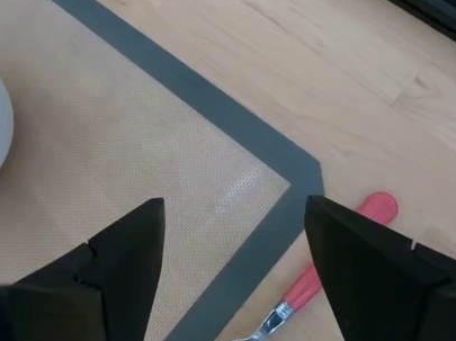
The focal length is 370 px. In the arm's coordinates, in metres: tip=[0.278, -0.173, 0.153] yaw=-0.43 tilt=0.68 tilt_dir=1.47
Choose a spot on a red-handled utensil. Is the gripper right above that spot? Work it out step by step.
Red-handled utensil: pixel (378, 207)
Going straight down, the gripper lands at: (272, 234)
Gap right in the image ≈ 0.070 m
Gap up in the image ≈ 0.016 m
Image right, in the arm's axes = (cos(yaw), sin(yaw)) = (cos(-0.43), sin(-0.43)) = (0.909, -0.417)
Image up, in the arm's axes = (-sin(yaw), cos(yaw)) = (0.417, 0.909)
Move = gap right × image right + gap up × image up = 0.070 × (0.909, -0.417) + 0.016 × (0.417, 0.909) = (0.070, -0.015) m
Goal = tip + move = (0.278, -0.173) + (0.070, -0.015) = (0.348, -0.188) m
Length of the move = √(0.070² + (-0.015)²) = 0.072 m
Lined up (within 0.02 m)? 0.072 ≥ 0.02, so no
